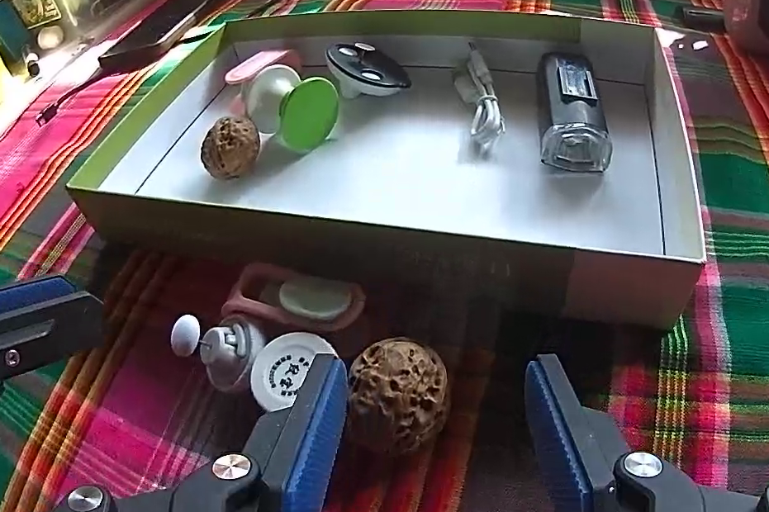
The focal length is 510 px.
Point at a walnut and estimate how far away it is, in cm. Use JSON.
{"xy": [398, 398], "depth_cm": 11.9}
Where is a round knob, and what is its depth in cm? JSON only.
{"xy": [225, 344], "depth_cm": 14.0}
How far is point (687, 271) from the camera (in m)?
0.127
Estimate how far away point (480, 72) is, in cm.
23.1
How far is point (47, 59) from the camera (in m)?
0.415
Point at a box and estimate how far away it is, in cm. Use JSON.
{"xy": [419, 241], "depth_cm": 14.3}
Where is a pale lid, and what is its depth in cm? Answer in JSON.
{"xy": [303, 303], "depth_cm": 14.6}
